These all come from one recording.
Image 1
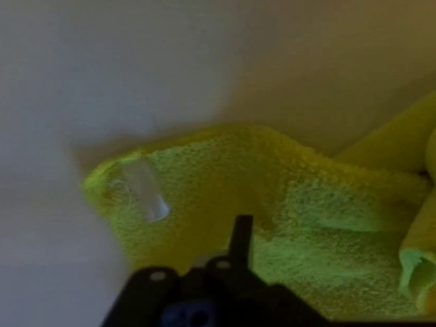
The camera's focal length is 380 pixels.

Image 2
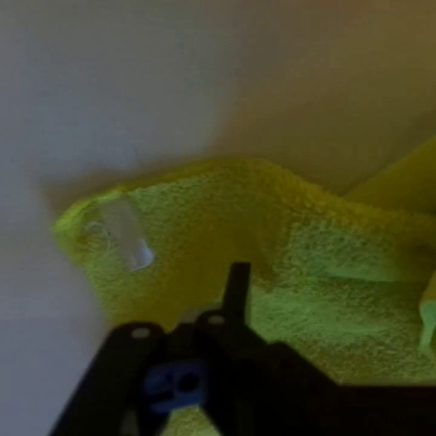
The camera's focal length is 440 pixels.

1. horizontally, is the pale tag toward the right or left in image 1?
Left.
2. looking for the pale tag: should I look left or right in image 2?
Left.
